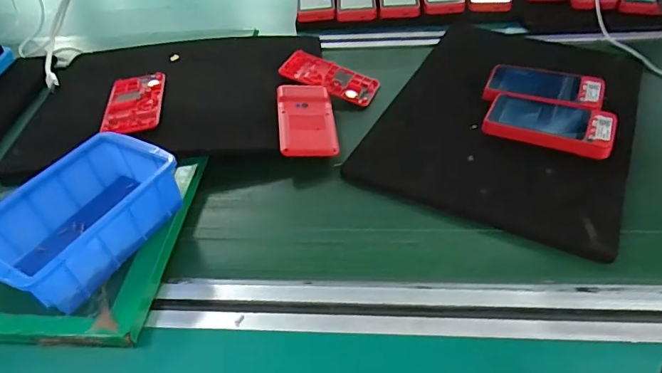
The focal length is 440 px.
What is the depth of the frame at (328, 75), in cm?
55.9
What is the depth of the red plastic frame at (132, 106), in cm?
51.4
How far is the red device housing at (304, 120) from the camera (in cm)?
49.3
